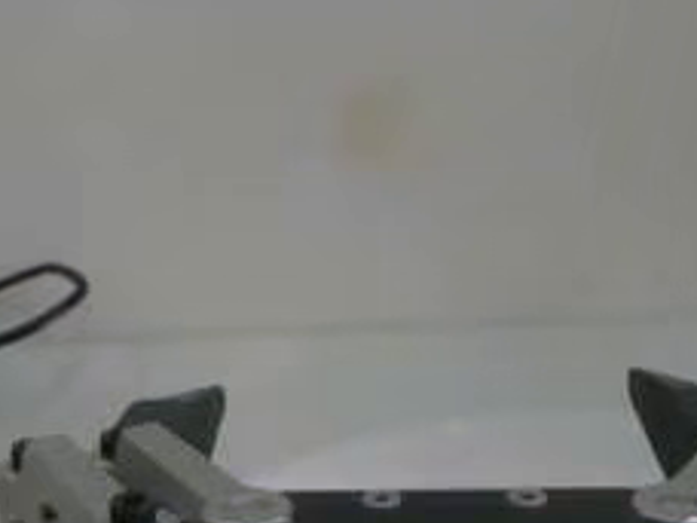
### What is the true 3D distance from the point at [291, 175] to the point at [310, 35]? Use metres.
around 0.091 metres

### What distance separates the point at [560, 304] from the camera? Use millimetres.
around 669 millimetres

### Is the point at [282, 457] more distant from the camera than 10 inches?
yes

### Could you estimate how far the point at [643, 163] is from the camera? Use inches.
around 25.5 inches

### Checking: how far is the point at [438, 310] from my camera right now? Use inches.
around 26.4 inches

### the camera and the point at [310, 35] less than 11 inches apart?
no

